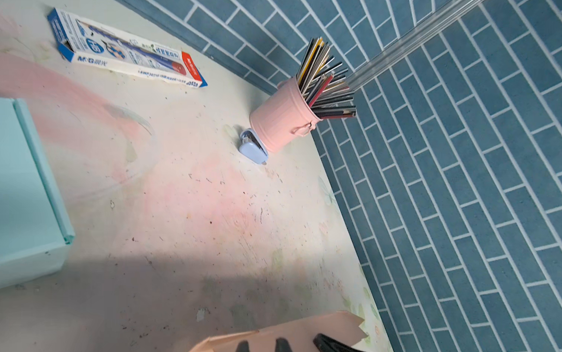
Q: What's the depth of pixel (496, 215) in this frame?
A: Approximately 61.0cm.
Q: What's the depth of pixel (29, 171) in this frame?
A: Approximately 15.4cm.
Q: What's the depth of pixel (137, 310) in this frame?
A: Approximately 20.2cm.
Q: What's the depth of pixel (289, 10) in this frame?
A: Approximately 52.5cm.
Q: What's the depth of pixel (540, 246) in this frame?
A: Approximately 56.5cm.
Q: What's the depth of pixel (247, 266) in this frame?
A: Approximately 33.6cm.
